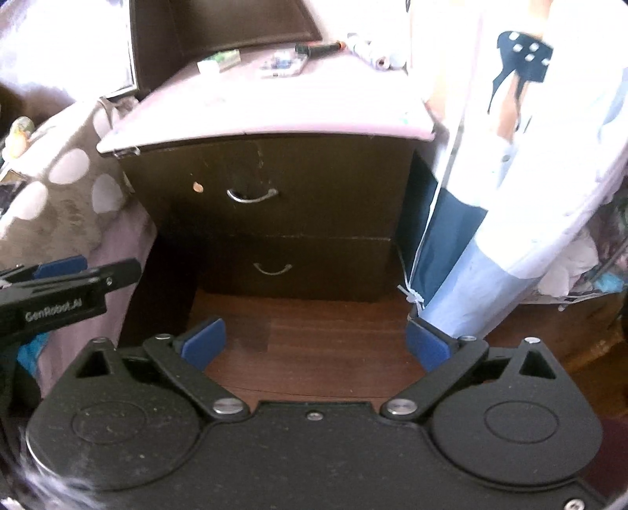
**Of point (266,324) and point (338,416), which lies nearer to the camera?
A) point (266,324) B) point (338,416)**
B

**What's the z-distance of point (261,300) from the camera?
A) 71.3 cm B) 35.0 cm**
A

**Would you say point (407,465) is behind point (485,116), depth-wise, from the camera's view?
A) Yes B) No**
B

